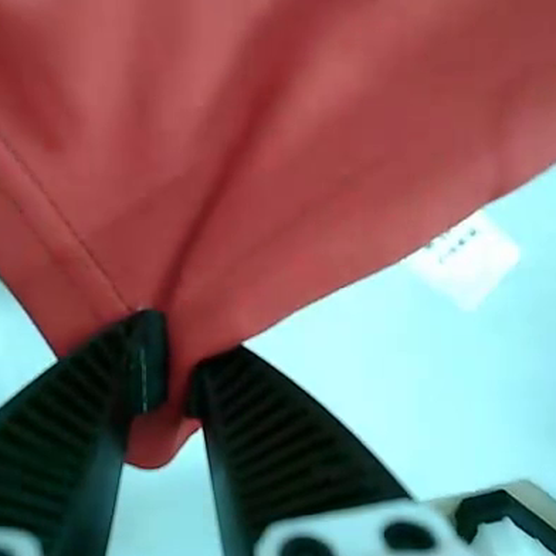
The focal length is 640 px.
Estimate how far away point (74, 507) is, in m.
0.083
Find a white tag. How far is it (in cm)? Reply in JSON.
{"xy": [465, 258], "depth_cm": 16.5}
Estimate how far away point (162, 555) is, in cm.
21.2
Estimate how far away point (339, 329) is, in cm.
17.4
